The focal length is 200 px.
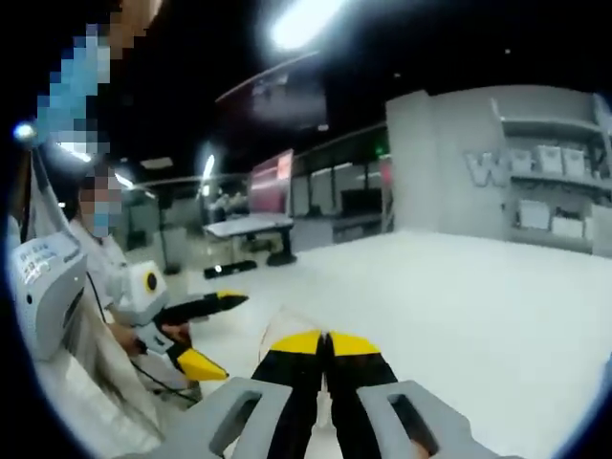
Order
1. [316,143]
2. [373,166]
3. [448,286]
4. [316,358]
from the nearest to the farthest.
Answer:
[316,358] → [448,286] → [373,166] → [316,143]

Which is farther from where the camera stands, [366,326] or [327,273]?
[327,273]

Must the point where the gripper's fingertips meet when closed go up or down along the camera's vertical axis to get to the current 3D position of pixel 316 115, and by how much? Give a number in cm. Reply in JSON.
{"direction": "up", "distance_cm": 46.6}

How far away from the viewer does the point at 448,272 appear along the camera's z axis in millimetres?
463

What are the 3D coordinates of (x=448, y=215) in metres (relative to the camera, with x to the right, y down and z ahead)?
(1.751, -0.301, 2.330)

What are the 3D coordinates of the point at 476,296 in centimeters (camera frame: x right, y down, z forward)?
(31.9, 11.9, 30.7)

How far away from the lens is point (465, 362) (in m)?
0.16

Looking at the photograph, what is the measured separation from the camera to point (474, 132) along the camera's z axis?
182.7 centimetres

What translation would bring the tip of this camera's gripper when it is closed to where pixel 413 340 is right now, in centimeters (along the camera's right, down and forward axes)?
(11.9, 8.7, 10.6)

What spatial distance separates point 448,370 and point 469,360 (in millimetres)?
34

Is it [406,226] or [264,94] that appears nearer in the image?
[264,94]

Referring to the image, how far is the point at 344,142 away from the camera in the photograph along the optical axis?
3.89 meters

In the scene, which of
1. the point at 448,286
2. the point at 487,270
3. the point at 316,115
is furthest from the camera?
the point at 316,115

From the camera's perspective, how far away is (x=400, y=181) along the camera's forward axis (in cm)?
270.8

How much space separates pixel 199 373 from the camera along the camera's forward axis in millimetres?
132

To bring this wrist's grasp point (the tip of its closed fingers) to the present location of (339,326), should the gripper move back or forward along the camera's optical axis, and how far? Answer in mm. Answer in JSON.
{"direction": "forward", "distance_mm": 165}

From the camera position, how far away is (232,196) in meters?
3.79

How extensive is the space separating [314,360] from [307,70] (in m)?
0.83

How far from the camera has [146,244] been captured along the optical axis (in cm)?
260.8

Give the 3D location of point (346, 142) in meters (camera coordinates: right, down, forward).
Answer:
(0.573, -1.991, 3.861)

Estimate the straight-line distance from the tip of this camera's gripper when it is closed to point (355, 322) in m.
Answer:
0.20

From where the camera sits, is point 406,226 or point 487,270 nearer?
point 487,270

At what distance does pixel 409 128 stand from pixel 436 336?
300.8cm

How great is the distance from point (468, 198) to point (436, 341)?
2678 mm

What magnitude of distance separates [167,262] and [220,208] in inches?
58.46

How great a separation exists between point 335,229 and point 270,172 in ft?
5.55

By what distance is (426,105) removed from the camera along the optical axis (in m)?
2.13
